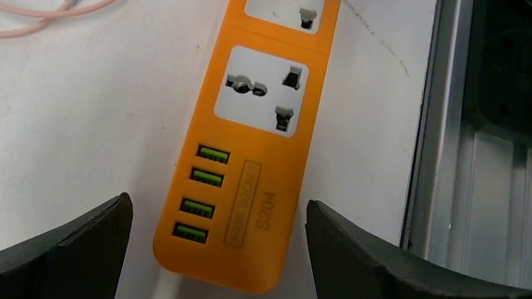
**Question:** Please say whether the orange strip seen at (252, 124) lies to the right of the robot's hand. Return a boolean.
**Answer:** True

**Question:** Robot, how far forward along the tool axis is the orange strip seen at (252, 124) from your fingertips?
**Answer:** 2.4 cm.

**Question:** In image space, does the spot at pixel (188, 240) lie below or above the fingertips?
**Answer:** Below.

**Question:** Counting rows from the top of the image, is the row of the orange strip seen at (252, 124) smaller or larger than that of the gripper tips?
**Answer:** Smaller.

